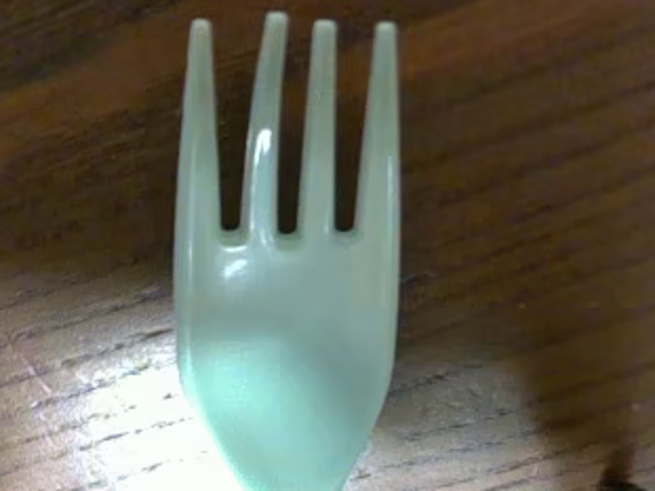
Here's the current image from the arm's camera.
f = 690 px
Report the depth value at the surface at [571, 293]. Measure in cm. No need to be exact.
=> 9 cm
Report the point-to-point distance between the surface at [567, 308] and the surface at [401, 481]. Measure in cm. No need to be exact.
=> 3 cm
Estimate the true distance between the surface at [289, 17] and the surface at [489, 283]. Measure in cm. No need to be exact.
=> 4 cm
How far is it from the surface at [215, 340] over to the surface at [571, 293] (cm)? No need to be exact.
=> 4 cm
